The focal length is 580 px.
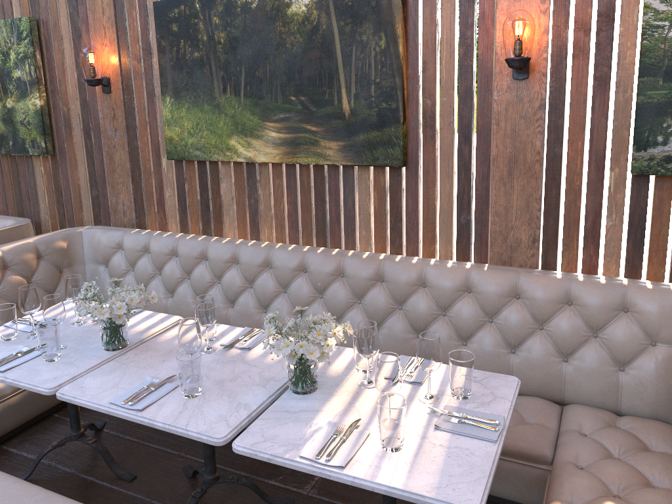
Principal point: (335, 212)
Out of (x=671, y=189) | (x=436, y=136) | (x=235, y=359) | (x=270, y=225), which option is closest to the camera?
(x=235, y=359)

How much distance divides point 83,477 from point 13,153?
2.75 meters

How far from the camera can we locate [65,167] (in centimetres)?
438

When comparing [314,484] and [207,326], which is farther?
[314,484]

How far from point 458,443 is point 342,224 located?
181 centimetres

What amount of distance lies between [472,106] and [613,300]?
115cm

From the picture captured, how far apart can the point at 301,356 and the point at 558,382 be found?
4.39 ft

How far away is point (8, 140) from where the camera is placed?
4.47 meters

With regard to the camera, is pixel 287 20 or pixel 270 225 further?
pixel 270 225

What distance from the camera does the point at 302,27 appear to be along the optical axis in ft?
10.6

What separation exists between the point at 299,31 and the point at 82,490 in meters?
2.54

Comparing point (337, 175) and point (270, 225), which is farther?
point (270, 225)

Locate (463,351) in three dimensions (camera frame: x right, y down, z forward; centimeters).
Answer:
(46, 50, 210)

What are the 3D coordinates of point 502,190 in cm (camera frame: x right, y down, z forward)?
(86, -11, 298)

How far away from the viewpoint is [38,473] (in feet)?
9.18

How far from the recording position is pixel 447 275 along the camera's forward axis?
2.99m

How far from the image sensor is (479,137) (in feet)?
9.81

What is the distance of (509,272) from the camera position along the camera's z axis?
290 centimetres

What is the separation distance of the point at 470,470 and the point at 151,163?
306 centimetres

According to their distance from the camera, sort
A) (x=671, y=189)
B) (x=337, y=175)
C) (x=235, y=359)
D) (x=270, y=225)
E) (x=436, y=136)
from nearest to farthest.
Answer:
(x=235, y=359), (x=671, y=189), (x=436, y=136), (x=337, y=175), (x=270, y=225)

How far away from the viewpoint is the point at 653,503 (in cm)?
204

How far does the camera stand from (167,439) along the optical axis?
305 cm

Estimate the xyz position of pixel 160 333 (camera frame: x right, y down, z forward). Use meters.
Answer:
(-0.83, 0.57, 2.76)
